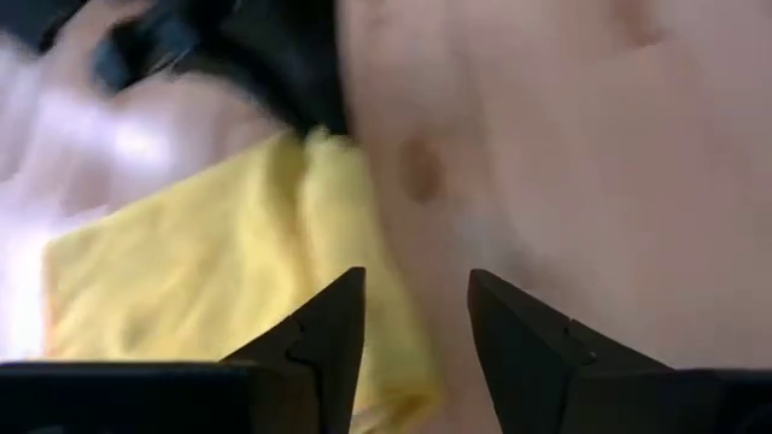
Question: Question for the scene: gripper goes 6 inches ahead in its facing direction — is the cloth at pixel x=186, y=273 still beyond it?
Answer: no

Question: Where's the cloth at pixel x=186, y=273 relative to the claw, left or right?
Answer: Measured against the claw, the cloth at pixel x=186, y=273 lies left.

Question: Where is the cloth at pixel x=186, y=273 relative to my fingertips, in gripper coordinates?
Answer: Using the gripper's own axes, the move from the fingertips to the cloth at pixel x=186, y=273 is 4.4 inches left, 1.4 inches down and 3.0 inches forward.

